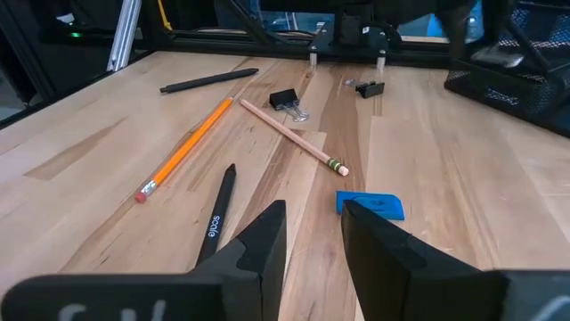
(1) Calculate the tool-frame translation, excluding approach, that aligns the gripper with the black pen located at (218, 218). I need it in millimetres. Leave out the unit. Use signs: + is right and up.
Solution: -62, -55
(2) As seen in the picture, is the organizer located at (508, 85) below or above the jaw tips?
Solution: above
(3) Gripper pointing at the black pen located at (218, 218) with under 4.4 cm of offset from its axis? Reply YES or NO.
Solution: NO
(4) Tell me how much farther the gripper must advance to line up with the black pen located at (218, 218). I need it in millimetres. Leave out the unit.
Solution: 82
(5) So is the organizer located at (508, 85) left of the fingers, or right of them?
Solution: right
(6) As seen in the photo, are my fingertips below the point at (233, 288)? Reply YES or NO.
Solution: NO
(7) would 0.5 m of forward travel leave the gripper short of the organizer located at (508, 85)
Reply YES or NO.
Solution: NO
